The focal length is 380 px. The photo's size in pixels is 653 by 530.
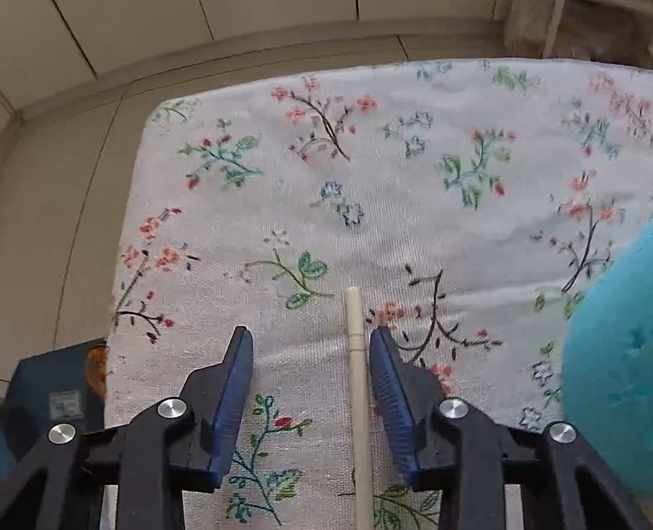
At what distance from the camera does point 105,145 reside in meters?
0.777

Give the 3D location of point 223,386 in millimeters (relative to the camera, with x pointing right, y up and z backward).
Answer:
(-26, -32, -91)

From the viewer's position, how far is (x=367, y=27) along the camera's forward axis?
79.9 cm

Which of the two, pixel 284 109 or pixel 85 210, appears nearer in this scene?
pixel 284 109

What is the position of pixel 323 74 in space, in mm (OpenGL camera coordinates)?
(-1, 100, -182)

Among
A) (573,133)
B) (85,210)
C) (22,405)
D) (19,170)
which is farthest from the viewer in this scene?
(19,170)

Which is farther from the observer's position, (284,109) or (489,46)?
(489,46)

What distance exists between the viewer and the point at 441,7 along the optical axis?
736 millimetres

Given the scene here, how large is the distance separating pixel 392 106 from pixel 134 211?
0.130 m

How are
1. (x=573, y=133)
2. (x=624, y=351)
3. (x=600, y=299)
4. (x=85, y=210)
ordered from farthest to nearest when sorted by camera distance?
1. (x=85, y=210)
2. (x=573, y=133)
3. (x=600, y=299)
4. (x=624, y=351)

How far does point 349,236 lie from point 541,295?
0.079 m

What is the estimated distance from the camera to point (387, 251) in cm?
13.8

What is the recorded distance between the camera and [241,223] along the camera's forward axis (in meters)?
0.146

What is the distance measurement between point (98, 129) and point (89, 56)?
0.214m

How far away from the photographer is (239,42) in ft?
2.658

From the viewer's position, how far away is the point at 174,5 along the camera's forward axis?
2.210 feet

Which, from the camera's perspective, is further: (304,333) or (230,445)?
(304,333)

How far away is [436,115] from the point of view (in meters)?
0.165

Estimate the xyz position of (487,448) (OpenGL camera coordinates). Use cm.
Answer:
(3.4, -3.9, -6.8)

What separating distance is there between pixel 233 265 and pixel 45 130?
1.130 m

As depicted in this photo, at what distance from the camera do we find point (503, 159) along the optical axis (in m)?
0.154

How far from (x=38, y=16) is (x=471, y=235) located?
1072mm
